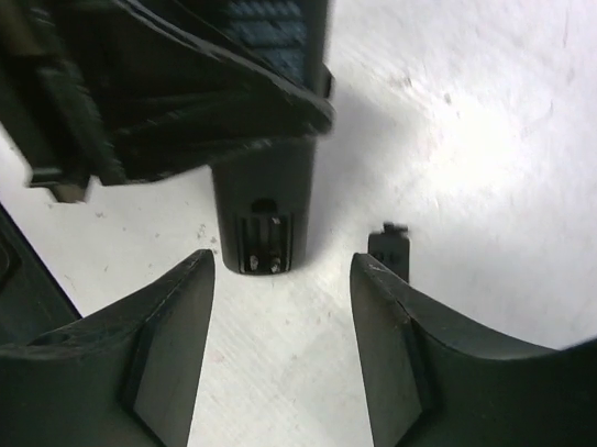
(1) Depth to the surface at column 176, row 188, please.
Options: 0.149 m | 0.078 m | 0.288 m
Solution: 0.288 m
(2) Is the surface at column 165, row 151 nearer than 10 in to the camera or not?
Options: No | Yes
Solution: Yes
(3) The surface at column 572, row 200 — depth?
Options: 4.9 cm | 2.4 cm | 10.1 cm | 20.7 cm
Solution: 20.7 cm
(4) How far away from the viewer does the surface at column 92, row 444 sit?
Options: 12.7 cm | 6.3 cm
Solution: 6.3 cm
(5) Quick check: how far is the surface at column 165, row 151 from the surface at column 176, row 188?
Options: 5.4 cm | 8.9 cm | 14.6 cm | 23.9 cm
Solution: 14.6 cm
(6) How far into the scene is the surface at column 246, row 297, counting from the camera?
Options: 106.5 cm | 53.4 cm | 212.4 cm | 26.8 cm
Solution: 26.8 cm
